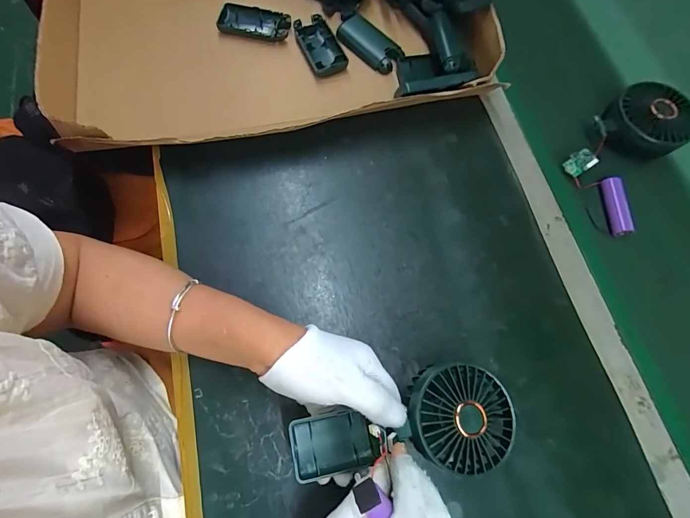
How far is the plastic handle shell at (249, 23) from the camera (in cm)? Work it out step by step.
Edge pixels: (218, 15), (290, 29)
True size ~ 9.8 cm
Size in pixels = sqrt((290 - 218)**2 + (29 - 15)**2) = 73 px
Focal length ~ 360 px
Distance = focal length * true size / size in pixels = 360 * 9.8 / 73 = 48.3 cm
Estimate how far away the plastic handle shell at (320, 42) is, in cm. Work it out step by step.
Edge pixels: (298, 19), (331, 76)
True size ~ 8.5 cm
Size in pixels = sqrt((331 - 298)**2 + (76 - 19)**2) = 66 px
Distance = focal length * true size / size in pixels = 360 * 8.5 / 66 = 46.4 cm
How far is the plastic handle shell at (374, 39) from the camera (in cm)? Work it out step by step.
Edge pixels: (340, 20), (394, 63)
True size ~ 8.9 cm
Size in pixels = sqrt((394 - 340)**2 + (63 - 20)**2) = 69 px
Distance = focal length * true size / size in pixels = 360 * 8.9 / 69 = 46.4 cm
